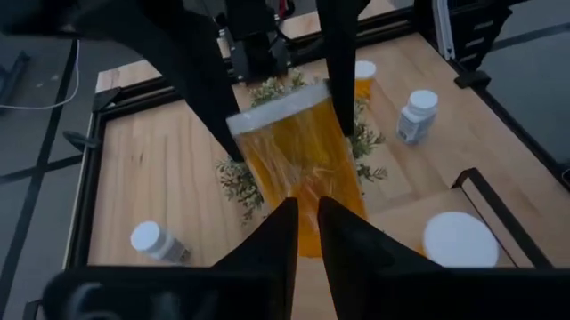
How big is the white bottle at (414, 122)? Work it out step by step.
Actual size ≈ 9.3 cm
Opposite edges: (408, 143), (426, 89)
Size in pixels = √((426 − 408)² + (143 − 89)²) = 57 px
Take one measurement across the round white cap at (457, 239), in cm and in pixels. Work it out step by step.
Actual size ≈ 4.7 cm
Opposite edges: (423, 239), (495, 239)
Size in pixels = 495 − 423 = 72 px
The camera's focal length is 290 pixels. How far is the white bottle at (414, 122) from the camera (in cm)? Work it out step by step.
Distance from the camera = focal length × actual size ÷ size in pixels = 290 × 9.3 ÷ 57 = 47.3 cm
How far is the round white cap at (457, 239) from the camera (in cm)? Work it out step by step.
Distance from the camera = focal length × actual size ÷ size in pixels = 290 × 4.7 ÷ 72 = 18.9 cm
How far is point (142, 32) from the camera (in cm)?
10.5
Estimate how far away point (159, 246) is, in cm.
37.3
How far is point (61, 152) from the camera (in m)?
1.834
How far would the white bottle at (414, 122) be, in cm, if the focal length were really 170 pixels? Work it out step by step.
Distance from the camera = focal length × actual size ÷ size in pixels = 170 × 9.3 ÷ 57 = 27.7 cm
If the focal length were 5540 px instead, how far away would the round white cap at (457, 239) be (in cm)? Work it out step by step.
Distance from the camera = focal length × actual size ÷ size in pixels = 5540 × 4.7 ÷ 72 = 361.6 cm
